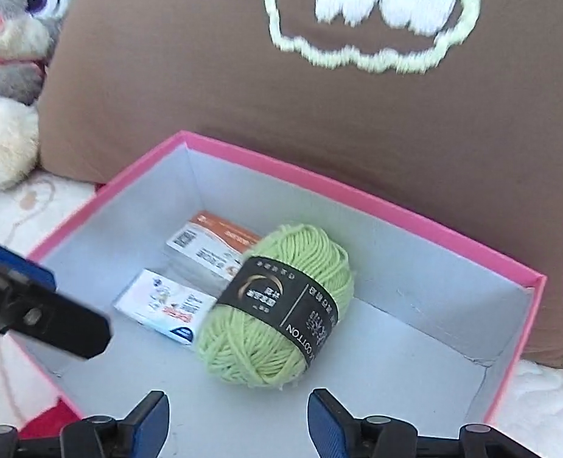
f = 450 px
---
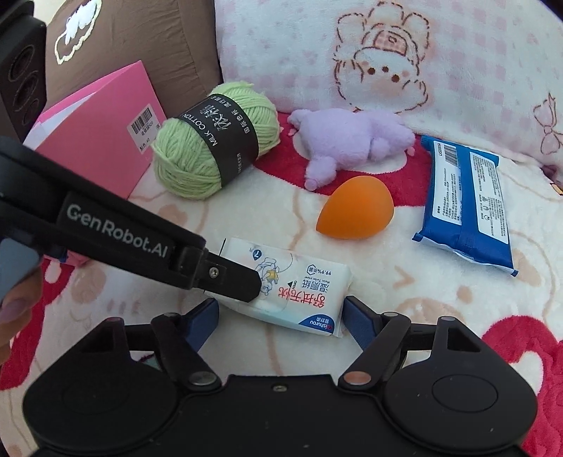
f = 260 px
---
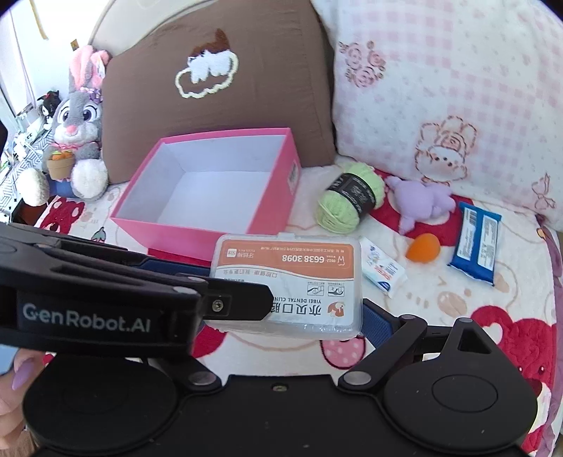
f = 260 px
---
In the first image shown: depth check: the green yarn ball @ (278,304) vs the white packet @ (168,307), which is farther white packet
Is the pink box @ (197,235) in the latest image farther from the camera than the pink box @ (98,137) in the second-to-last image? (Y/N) Y.
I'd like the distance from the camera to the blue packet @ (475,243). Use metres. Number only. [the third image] 0.314
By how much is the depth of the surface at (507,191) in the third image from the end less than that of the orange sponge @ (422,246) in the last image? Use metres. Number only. 0.090
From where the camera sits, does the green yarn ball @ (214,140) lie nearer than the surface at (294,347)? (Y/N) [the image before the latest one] N.
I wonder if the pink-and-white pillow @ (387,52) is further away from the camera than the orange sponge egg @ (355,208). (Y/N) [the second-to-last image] Y.
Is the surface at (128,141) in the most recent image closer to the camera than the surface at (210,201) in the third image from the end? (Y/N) N.
